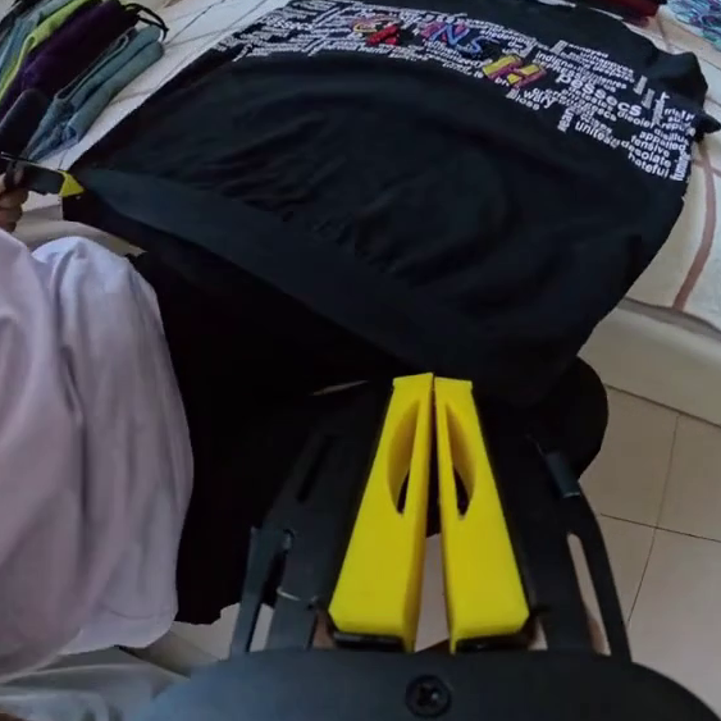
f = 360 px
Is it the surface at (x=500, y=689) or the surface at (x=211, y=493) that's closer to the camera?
The surface at (x=500, y=689)

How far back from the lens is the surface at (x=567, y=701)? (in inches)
1.2 inches

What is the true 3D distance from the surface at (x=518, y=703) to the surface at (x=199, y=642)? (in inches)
43.1 inches

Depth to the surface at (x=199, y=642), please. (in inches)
29.0 inches

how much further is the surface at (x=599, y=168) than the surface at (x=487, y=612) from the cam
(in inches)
7.5 inches

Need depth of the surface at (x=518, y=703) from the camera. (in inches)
1.2 inches

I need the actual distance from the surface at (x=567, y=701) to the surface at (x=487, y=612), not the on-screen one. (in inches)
0.9 inches

